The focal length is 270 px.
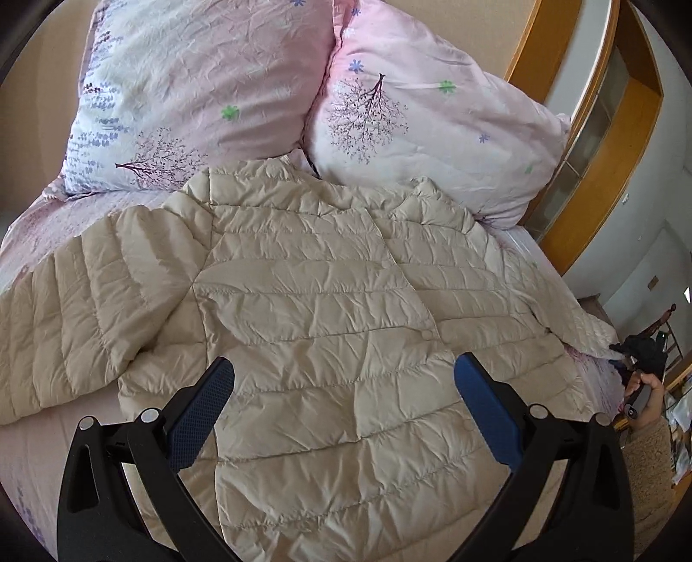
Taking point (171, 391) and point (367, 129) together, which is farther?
point (367, 129)

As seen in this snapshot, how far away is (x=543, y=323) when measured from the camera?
12.31 inches

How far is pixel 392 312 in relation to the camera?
23.5cm

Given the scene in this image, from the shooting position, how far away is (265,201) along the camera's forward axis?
0.287m

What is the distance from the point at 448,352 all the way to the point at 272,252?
0.185m

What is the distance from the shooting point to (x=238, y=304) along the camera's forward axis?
7.84 inches

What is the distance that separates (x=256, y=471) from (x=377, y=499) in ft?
0.245

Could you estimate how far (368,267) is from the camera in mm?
271

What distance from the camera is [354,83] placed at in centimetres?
29.7

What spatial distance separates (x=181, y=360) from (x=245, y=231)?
0.154 meters

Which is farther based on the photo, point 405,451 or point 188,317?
point 188,317

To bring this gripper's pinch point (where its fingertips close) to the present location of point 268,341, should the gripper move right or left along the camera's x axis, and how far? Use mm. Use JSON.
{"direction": "left", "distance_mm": 55}

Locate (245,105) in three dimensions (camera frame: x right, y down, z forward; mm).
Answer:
(-125, -227, 269)

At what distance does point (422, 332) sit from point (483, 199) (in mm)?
342

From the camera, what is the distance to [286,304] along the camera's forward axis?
21.2 cm

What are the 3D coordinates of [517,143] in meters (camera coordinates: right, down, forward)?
(0.298, -0.238, 0.338)

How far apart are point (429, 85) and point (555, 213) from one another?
162.7 centimetres

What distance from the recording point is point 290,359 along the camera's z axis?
180mm

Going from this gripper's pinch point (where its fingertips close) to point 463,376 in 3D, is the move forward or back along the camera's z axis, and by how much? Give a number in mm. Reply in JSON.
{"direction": "back", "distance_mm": 37}

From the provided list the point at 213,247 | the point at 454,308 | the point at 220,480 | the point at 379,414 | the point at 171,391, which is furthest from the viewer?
the point at 454,308

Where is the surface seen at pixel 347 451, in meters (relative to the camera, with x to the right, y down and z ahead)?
(0.002, 0.107, 0.144)

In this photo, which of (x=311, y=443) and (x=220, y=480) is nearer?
(x=220, y=480)

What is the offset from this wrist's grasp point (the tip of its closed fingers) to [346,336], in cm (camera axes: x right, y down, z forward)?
(0.3, 0.8, 7.7)

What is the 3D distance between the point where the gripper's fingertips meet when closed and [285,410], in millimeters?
63

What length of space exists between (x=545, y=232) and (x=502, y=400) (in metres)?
1.873

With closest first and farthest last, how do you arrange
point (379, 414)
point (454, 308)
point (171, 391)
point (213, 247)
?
point (171, 391)
point (379, 414)
point (213, 247)
point (454, 308)

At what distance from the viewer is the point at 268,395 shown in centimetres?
15.7
